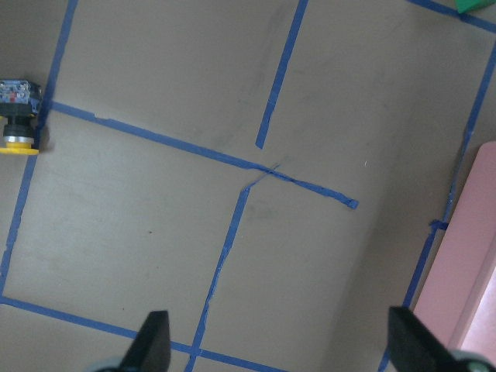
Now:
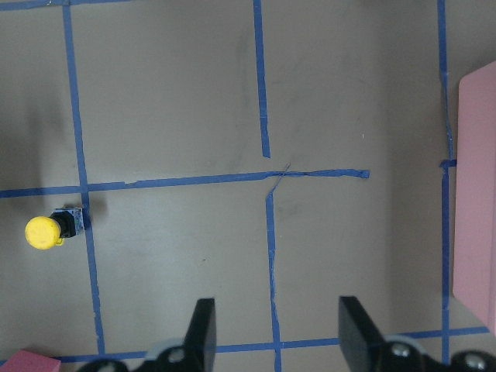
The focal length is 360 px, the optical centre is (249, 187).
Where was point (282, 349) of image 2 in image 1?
[198, 357]
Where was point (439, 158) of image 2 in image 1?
[431, 216]
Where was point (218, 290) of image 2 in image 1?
[154, 271]
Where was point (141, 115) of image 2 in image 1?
[140, 50]
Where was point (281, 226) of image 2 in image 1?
[246, 226]
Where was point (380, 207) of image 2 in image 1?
[356, 244]
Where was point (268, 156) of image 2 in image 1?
[261, 146]
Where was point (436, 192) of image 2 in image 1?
[416, 249]
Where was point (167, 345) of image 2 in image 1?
[74, 309]
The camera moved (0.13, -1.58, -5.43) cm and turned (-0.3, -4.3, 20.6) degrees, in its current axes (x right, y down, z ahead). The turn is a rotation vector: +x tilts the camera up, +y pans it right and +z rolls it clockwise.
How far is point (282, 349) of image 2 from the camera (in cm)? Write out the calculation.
In image 1: (198, 357)
Lens distortion: small
With the camera's turn undone = (198, 357) rotated by (0.3, 4.3, -20.6) degrees = (287, 357)
Shift in y = 357 - 349 = 8 px, too small to triangulate
Depth by eye ~ 49.5 cm
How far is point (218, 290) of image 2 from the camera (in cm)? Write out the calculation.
In image 1: (154, 271)
Lens distortion: small
With the camera's turn undone = (154, 271) rotated by (0.3, 4.3, -20.6) degrees = (216, 291)
Shift in x = 216 - 218 = -2 px, too small to triangulate
Depth by eye ~ 48.6 cm
